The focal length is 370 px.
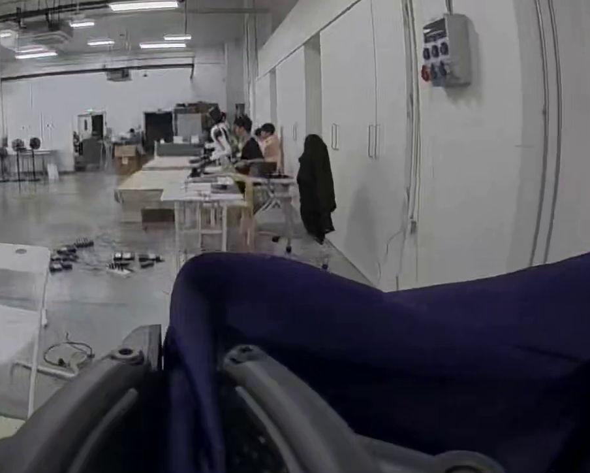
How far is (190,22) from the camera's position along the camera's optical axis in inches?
207.90

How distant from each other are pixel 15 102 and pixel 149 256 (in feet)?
13.619

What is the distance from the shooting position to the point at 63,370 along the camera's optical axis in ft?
5.286

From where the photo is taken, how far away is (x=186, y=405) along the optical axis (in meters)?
0.090

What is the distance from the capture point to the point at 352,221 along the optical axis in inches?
138.05

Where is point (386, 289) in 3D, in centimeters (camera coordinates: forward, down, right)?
(290.6, 42.0, 72.2)

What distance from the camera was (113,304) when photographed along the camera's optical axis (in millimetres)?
2413

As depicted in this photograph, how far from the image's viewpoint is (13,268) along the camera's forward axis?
134.7 centimetres

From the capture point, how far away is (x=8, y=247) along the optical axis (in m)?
1.363

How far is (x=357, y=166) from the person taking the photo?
10.830ft

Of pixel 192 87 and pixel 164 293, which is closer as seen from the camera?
pixel 164 293

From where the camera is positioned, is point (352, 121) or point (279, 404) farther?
point (352, 121)

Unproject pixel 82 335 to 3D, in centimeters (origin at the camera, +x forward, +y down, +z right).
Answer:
(199.3, 66.1, -125.9)

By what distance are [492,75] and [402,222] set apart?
1.232 meters

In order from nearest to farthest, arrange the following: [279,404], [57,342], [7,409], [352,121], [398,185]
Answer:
[279,404]
[7,409]
[57,342]
[398,185]
[352,121]

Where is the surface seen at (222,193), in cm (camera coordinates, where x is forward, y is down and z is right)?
(276.9, -32.8, -54.3)

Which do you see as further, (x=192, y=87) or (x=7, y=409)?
(x=192, y=87)

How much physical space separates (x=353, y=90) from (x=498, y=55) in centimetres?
179.7

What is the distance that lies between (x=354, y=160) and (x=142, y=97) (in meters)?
3.873

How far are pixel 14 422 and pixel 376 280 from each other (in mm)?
2702

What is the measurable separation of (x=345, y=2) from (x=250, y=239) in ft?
8.071

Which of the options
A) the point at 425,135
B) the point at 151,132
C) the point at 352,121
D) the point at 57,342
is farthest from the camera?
the point at 151,132

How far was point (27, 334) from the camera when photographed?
4.043ft
